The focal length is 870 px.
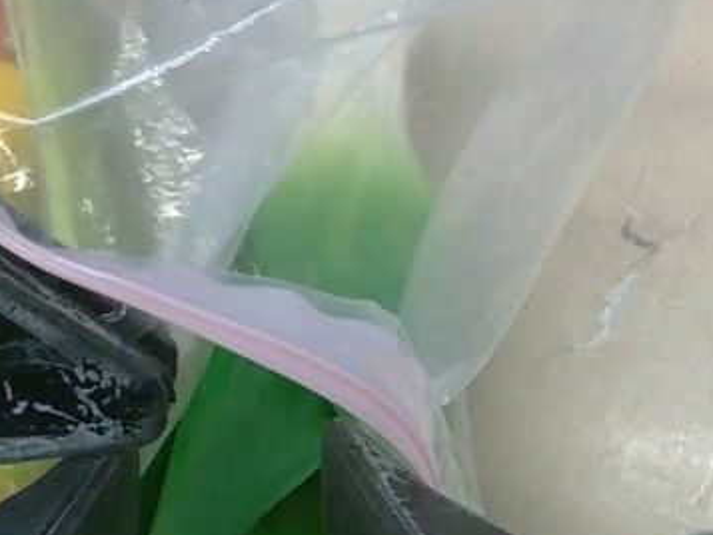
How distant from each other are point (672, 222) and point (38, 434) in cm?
22.7

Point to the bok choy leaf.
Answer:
(230, 502)

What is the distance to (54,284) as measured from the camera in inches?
4.44

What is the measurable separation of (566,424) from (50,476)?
0.203 metres

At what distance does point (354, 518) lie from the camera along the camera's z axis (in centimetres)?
11.1

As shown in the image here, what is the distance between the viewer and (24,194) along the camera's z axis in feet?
0.358

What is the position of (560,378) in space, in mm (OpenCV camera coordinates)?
(63, 35, 287)

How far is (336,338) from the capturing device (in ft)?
0.442

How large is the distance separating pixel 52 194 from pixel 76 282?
0.040 ft

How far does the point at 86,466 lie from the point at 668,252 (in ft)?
0.724

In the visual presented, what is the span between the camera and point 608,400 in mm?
281

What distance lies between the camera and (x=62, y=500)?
99 mm

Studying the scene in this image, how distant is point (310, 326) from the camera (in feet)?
0.433

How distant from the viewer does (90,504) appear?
0.101 meters

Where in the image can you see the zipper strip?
[174,304]

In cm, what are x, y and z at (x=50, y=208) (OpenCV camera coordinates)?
(-4.1, -0.8, 11.2)
